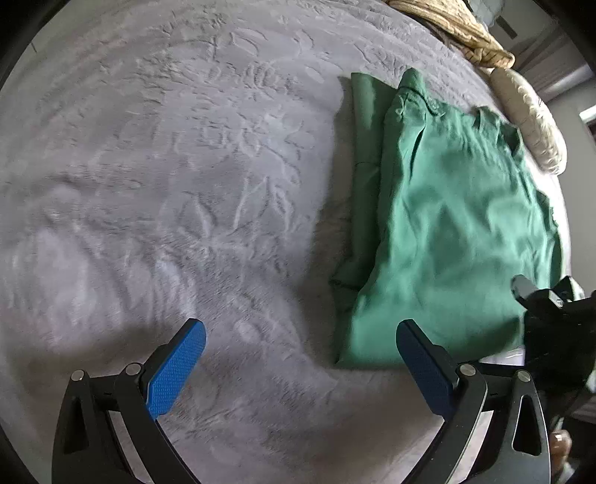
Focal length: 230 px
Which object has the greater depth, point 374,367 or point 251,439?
point 374,367
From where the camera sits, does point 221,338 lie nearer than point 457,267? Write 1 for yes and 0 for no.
1
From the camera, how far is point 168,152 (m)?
0.109 m
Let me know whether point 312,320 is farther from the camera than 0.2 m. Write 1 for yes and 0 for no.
0
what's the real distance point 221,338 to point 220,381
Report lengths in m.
0.025 m
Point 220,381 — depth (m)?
0.103 m
